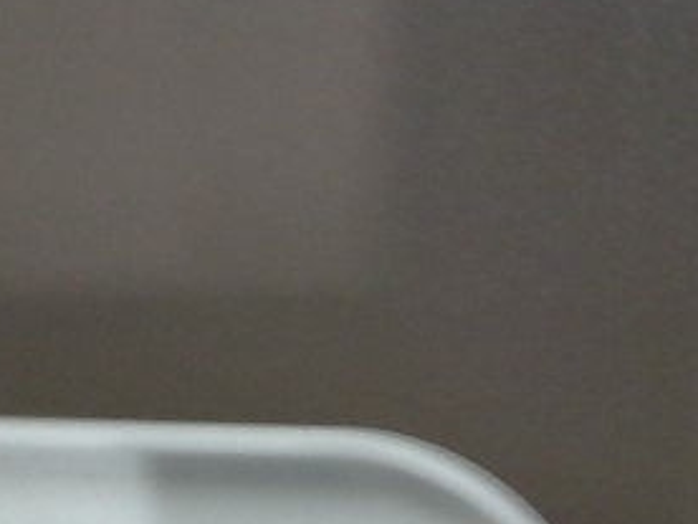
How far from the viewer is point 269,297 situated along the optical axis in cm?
17.3

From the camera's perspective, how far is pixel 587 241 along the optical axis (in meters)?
0.159

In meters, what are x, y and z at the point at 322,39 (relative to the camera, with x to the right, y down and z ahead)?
(-0.003, -0.031, 0.168)

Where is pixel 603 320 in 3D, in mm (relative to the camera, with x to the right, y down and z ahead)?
(35, 8, 159)

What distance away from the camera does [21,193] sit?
7.22 inches

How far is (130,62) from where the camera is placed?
0.579 feet

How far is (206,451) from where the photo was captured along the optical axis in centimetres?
17.1

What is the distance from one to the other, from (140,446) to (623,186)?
0.255ft

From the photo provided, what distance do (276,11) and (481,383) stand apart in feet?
0.196

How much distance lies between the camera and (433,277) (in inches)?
6.53

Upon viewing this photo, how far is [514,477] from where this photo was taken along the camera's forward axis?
0.539 ft

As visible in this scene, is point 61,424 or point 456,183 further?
point 61,424

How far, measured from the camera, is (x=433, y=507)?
165 mm

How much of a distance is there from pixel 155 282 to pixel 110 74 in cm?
3.1

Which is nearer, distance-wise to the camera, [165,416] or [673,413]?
[673,413]

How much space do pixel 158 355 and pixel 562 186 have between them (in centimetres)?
6.6

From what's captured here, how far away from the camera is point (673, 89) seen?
6.06 inches

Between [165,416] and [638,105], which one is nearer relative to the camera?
[638,105]

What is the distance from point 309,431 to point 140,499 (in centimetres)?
2.7

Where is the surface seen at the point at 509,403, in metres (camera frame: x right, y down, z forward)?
(0.023, 0.020, 0.164)

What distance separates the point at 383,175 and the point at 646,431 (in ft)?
0.169
